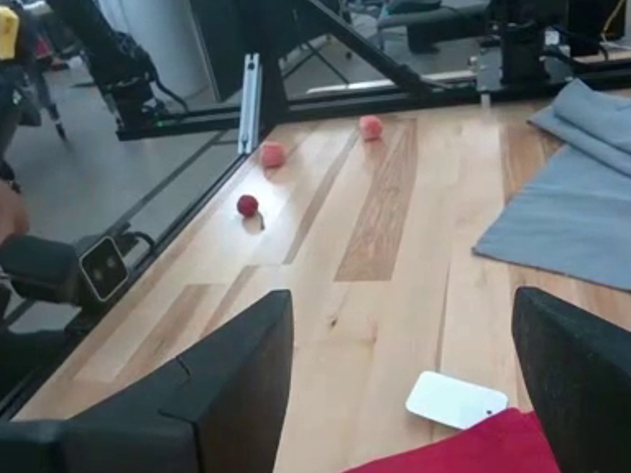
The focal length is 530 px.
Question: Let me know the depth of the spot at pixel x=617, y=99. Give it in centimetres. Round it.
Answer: ~58 cm.

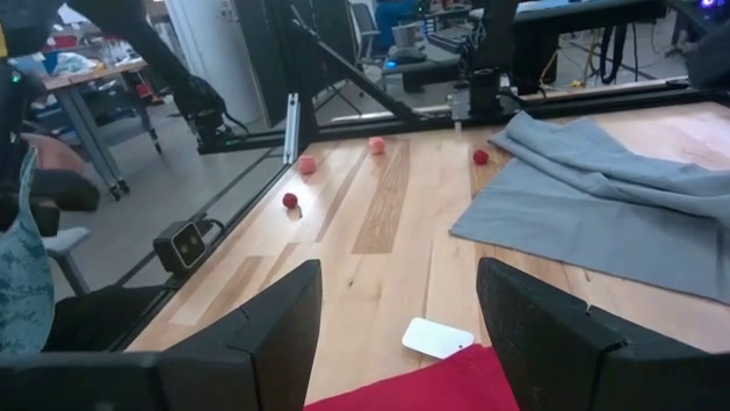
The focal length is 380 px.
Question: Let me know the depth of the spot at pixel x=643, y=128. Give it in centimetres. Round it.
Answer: ~58 cm.

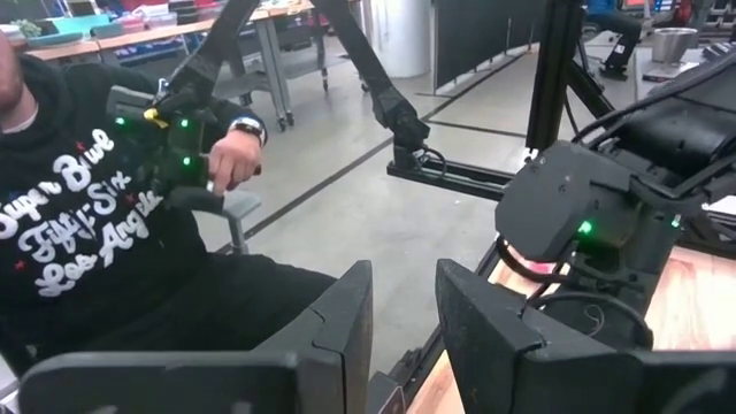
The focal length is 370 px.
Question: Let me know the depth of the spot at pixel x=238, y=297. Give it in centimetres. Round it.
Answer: ~80 cm.

